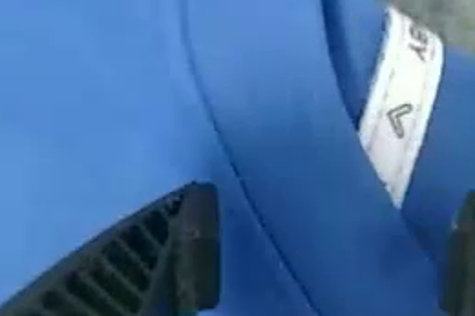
<question>After a vertical flip of this frame, where would the white neck label at pixel (401, 101) appear: left or right?</question>
<answer>right</answer>
<question>Which half of a non-mirrored copy of this photo contains the white neck label at pixel (401, 101), left or right?</question>
<answer>right</answer>
